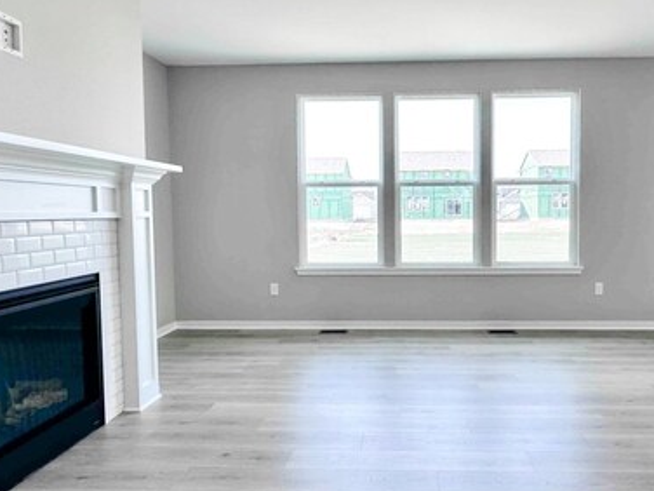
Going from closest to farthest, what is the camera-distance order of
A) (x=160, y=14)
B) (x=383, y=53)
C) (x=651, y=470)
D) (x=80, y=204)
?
1. (x=651, y=470)
2. (x=80, y=204)
3. (x=160, y=14)
4. (x=383, y=53)

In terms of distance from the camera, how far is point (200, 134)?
5385 millimetres

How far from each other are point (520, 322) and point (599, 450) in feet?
8.62

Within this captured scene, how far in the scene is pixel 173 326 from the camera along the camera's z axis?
18.0 feet

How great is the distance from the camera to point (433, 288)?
5.12 metres

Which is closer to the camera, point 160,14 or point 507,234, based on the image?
point 160,14

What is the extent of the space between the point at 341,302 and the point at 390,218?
0.96 meters

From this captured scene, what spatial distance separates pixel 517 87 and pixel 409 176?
4.36 ft

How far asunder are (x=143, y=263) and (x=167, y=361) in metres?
1.24

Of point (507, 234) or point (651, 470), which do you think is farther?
point (507, 234)

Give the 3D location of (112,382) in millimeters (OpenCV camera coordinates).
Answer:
(-1199, 774, 3220)

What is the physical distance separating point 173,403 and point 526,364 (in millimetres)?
2456

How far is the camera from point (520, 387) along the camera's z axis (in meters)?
3.36

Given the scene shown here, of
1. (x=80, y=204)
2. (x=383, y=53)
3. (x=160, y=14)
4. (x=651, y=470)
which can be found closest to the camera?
(x=651, y=470)

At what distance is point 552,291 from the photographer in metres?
4.93

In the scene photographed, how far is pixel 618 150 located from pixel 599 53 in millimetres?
924

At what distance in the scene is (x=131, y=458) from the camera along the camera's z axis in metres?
2.67

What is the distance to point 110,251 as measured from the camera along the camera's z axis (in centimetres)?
323

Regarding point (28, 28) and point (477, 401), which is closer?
point (28, 28)

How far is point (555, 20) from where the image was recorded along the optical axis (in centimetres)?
373

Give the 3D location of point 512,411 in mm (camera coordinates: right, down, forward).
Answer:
(1072, 954, 2960)

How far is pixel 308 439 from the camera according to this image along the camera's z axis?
275 cm

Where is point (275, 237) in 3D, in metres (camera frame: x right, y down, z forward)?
(-0.48, -0.08, 5.35)
